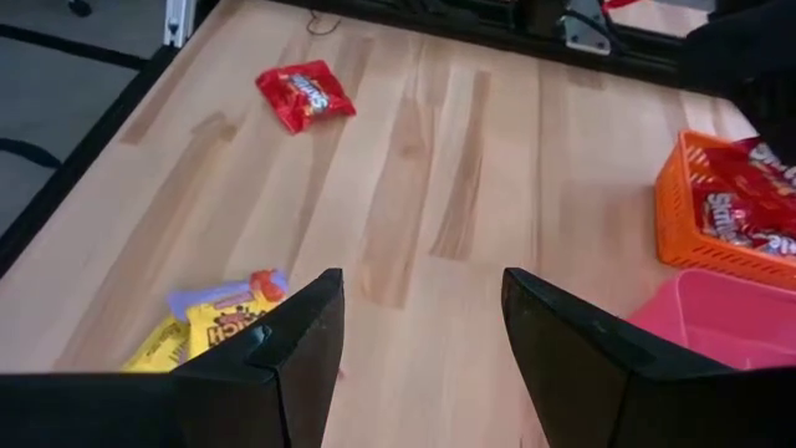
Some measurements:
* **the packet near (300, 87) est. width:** 68 mm
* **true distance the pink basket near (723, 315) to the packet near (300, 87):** 392 mm
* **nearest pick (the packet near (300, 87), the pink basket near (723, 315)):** the pink basket
